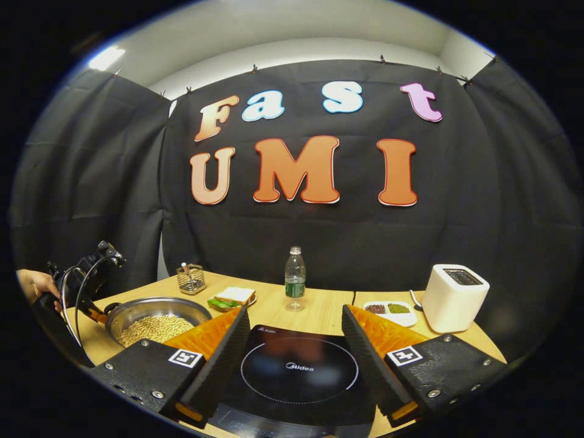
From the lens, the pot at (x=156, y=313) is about 38.6 centimetres away.
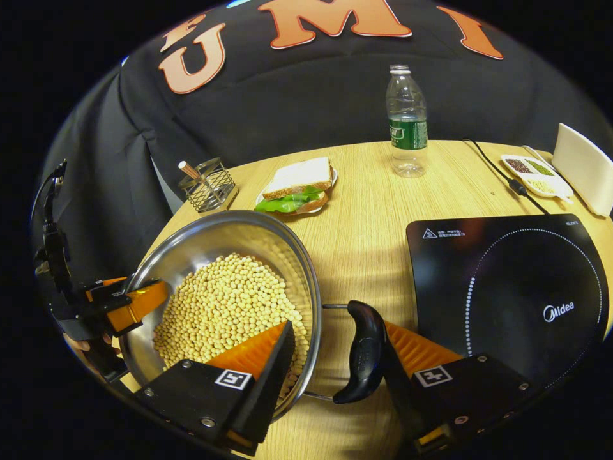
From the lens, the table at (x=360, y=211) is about 29.0 centimetres away.
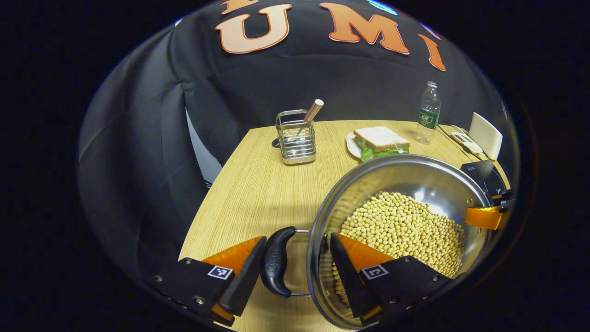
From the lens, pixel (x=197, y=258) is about 13.0 centimetres away.
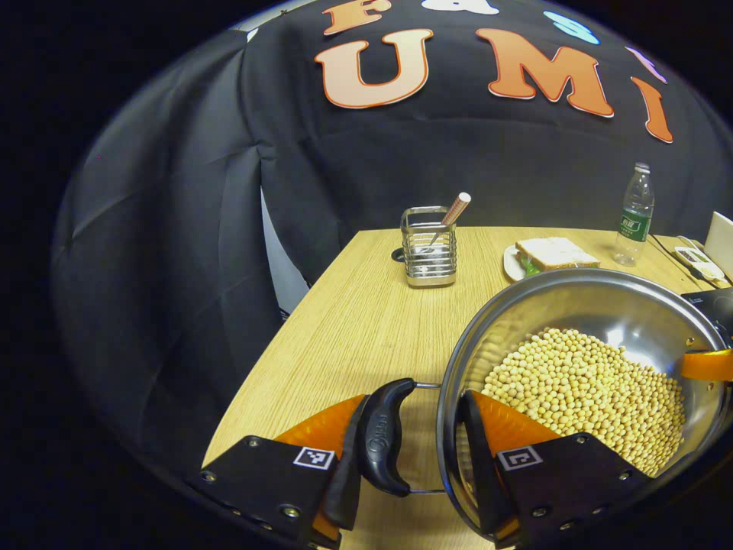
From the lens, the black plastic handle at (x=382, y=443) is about 8.2 centimetres away.
